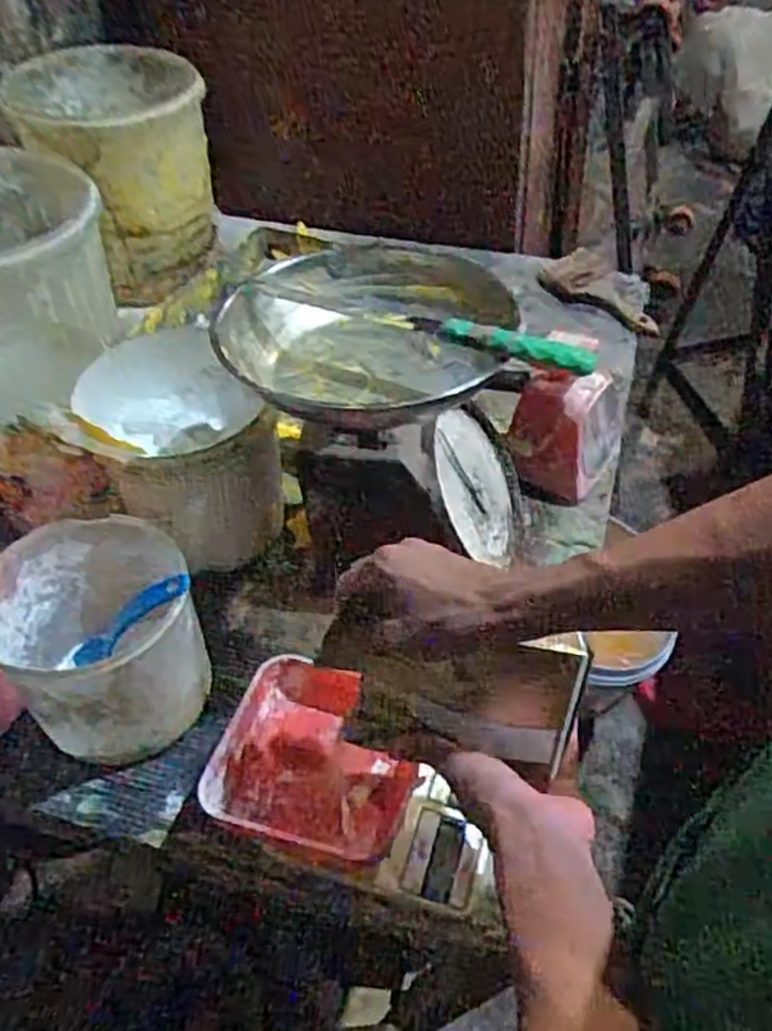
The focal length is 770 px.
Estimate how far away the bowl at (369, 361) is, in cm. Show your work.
Opposite edges: (223, 365), (515, 298)
Physical size ≈ 27.2 cm
Size in the image = sqrt((515 - 223)^2 + (365 - 298)^2) = 300 px
Depth = focal length * physical size / size in the image = 770 * 27.2 / 300 = 69.8 cm
